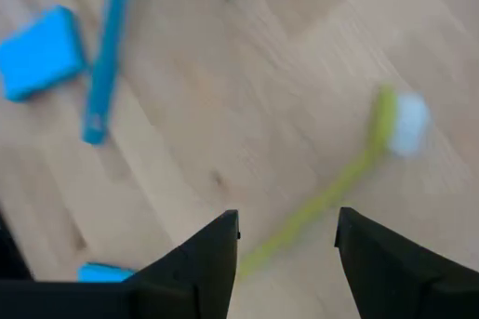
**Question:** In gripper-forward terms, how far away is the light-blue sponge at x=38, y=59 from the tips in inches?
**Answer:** 9.0 in.

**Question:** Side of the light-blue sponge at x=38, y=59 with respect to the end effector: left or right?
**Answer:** Left, I think.

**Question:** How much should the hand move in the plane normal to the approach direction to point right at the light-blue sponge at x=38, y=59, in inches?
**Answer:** Go 9.3 in to the left and 2.1 in up.

